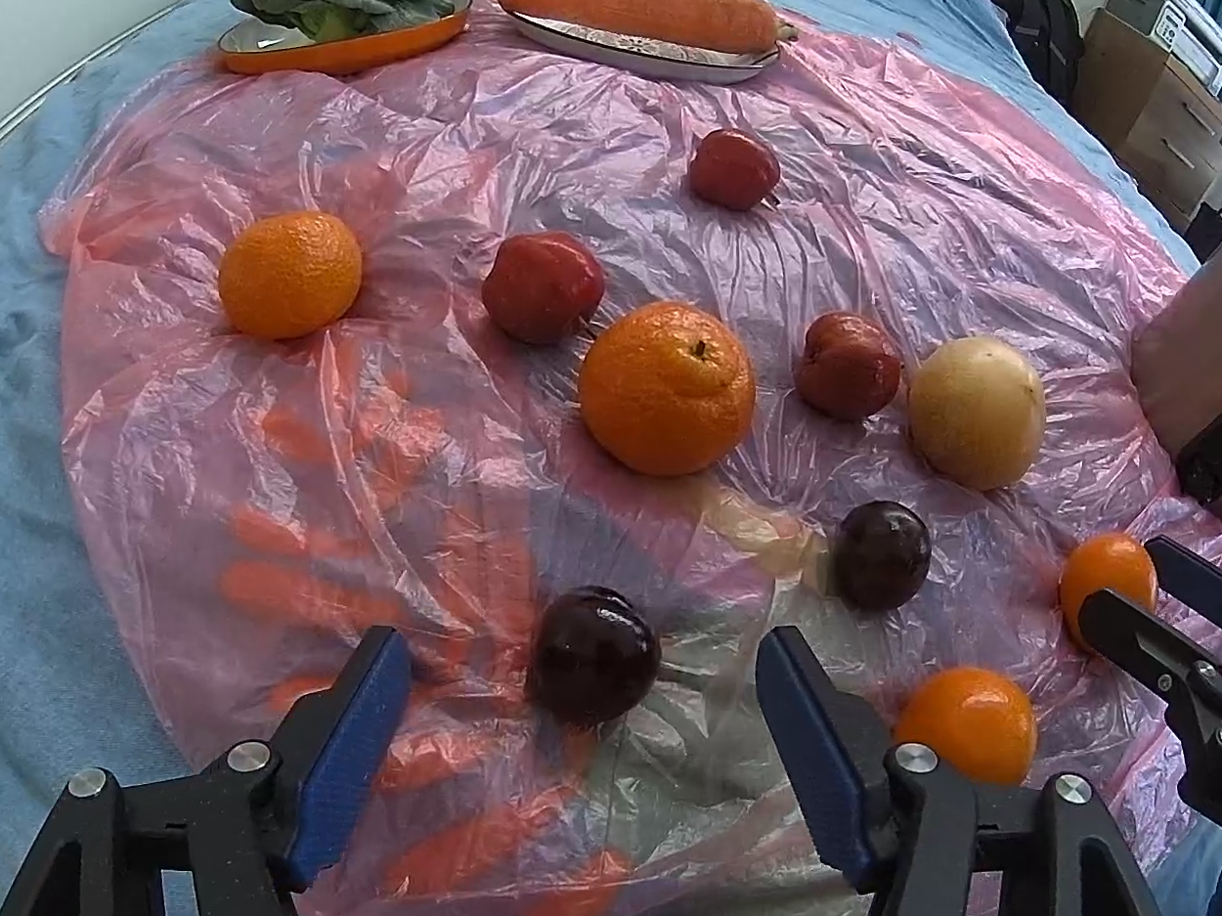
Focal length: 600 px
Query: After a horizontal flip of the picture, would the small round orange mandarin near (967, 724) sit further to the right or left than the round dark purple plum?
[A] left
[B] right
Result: A
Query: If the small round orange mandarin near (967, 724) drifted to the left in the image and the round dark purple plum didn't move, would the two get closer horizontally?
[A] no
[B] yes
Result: B
